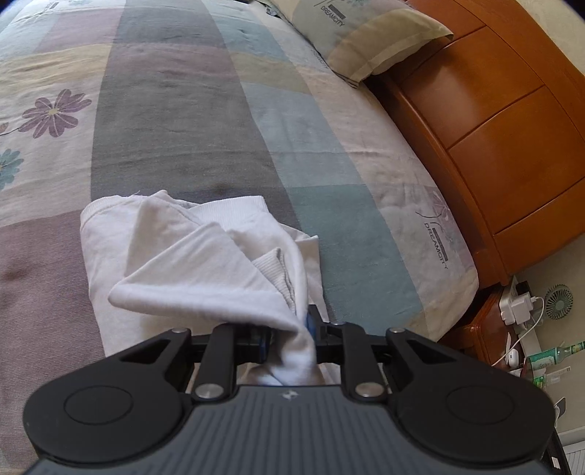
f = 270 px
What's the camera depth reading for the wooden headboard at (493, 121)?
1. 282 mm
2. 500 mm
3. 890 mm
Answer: 2
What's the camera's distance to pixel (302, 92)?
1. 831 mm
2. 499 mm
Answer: 2
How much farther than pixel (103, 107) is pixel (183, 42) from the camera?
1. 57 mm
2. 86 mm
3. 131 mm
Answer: 3
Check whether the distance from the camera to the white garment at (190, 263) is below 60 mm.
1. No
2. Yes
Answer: 1
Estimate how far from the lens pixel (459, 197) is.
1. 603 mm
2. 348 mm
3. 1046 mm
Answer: 1
